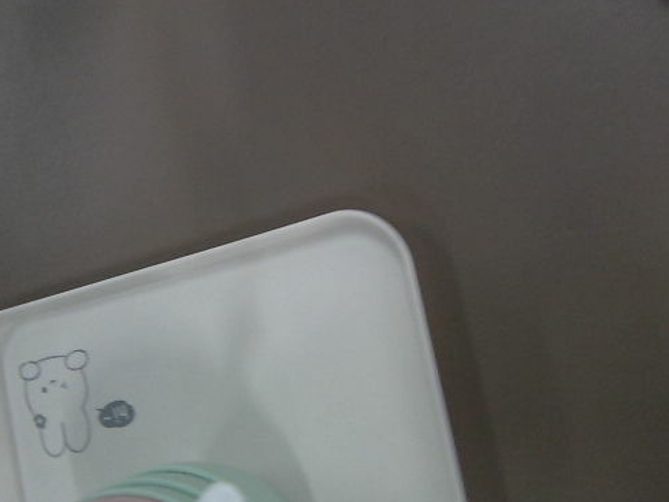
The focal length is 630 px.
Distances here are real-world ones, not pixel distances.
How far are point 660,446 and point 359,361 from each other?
0.137 m

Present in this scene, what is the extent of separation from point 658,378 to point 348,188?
0.164 metres

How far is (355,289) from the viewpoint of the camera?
32.0 cm

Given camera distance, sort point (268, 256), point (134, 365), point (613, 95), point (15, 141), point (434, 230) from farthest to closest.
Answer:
1. point (15, 141)
2. point (134, 365)
3. point (268, 256)
4. point (434, 230)
5. point (613, 95)

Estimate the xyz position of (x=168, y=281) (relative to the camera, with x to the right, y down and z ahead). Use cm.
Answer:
(-9.6, 1.7, 36.4)

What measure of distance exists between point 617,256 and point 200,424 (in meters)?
0.234

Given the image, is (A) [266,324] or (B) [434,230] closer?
(B) [434,230]

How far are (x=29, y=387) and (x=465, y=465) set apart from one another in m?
0.281

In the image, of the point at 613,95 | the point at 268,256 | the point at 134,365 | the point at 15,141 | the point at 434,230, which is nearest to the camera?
the point at 613,95

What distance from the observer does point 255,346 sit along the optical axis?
34.3 centimetres

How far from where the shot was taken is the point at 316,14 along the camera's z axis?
0.329m

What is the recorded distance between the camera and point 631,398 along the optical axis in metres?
0.272

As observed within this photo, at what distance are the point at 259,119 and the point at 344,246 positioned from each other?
0.085 metres

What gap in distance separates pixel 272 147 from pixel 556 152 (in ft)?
0.470

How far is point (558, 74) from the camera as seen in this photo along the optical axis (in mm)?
283

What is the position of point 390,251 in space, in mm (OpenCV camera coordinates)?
(28, 0, 313)

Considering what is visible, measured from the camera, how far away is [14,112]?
0.413 metres

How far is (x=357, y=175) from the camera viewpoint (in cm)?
32.0

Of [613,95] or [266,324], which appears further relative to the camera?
[266,324]

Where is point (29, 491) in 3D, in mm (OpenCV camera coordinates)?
(-198, 156, 407)

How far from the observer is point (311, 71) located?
12.98 inches

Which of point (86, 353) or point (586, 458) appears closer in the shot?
point (586, 458)

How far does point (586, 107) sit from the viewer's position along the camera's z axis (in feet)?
0.914
